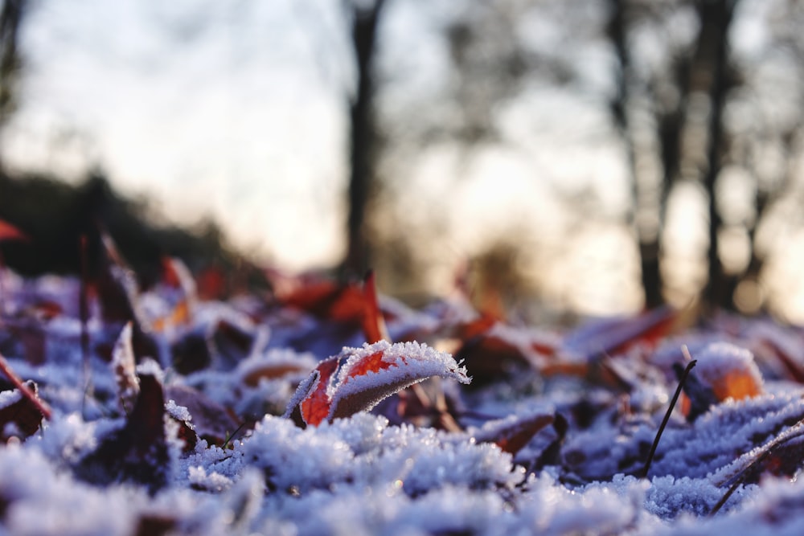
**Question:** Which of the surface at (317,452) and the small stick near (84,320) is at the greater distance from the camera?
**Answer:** The small stick near (84,320)

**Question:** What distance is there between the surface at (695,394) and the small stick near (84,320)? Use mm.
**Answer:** 267 millimeters

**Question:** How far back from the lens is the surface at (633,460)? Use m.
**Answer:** 0.471 meters

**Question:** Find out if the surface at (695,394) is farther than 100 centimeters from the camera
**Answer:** No

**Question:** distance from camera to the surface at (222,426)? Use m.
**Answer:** 0.466 meters

